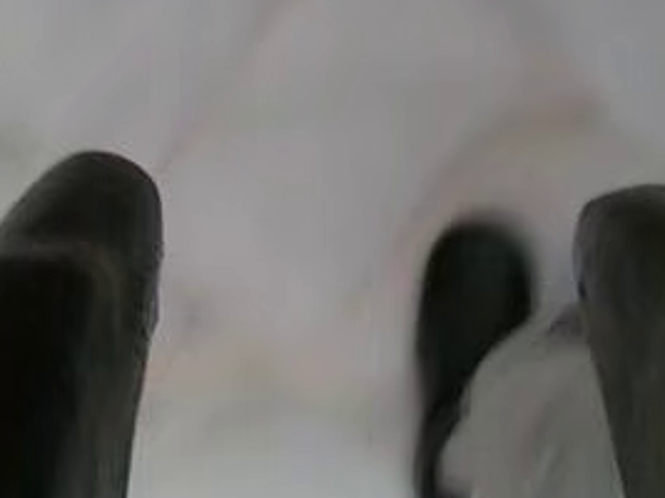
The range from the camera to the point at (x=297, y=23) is 61 centimetres.
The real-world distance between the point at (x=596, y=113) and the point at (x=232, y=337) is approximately 26 centimetres.
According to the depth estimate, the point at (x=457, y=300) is 61 centimetres from the camera.
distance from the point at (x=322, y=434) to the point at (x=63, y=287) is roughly 57 centimetres
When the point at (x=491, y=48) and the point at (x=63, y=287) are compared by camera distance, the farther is the point at (x=491, y=48).
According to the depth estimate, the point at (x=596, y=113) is 60 centimetres from the camera.
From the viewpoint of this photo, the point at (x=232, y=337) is 63 centimetres away.
